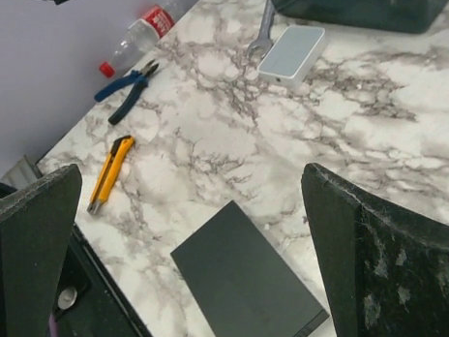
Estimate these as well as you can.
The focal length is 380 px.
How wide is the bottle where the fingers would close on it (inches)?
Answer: 2.4
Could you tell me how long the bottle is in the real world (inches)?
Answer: 9.1
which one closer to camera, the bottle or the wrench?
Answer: wrench
